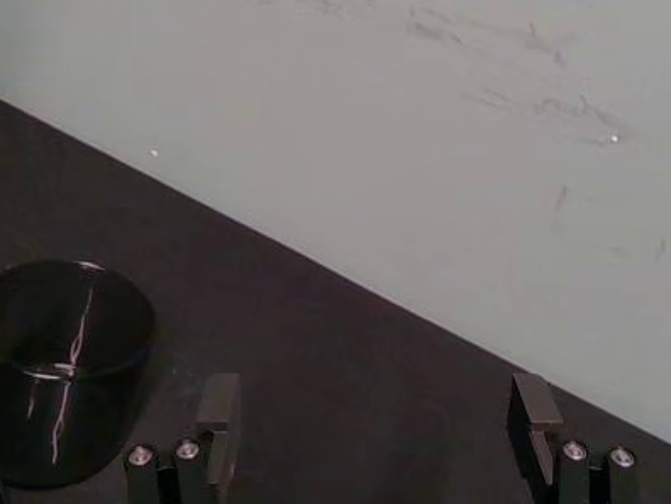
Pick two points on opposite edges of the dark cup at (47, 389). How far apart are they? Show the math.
Real size ≈ 8.3 cm
Edge pixels: (23, 485), (79, 263)
Size in the image = √((79 - 23)² + (485 - 263)²) = 229 px
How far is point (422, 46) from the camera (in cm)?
38.2
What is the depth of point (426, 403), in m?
0.356
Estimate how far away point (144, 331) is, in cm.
25.8
